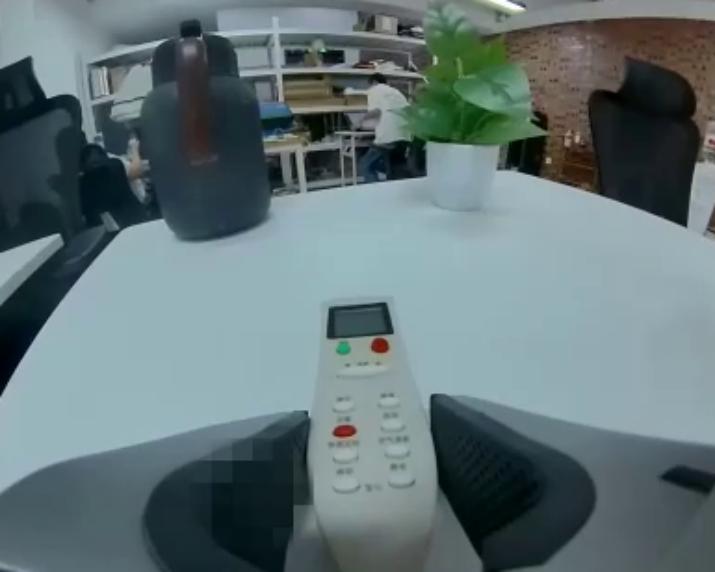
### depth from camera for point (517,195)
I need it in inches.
The camera is 16.0 in from point (517,195).

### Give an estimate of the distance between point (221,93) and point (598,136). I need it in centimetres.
Roughly 97.4 cm.

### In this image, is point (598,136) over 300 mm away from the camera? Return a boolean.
True

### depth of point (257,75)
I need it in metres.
Maybe 2.267 m.

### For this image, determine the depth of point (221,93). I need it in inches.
The camera is 8.9 in from point (221,93).

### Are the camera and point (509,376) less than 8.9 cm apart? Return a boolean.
False

